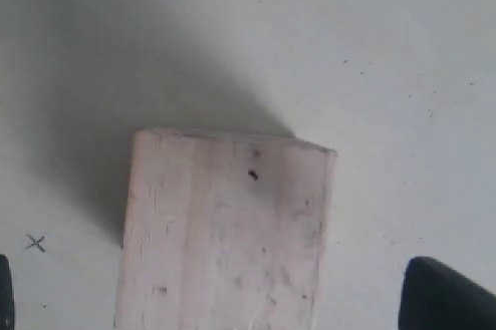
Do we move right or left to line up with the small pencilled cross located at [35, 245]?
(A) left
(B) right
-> A
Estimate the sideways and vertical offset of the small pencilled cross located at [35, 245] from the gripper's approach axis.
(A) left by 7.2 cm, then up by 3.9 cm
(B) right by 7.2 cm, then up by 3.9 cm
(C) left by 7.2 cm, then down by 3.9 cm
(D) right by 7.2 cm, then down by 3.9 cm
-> C
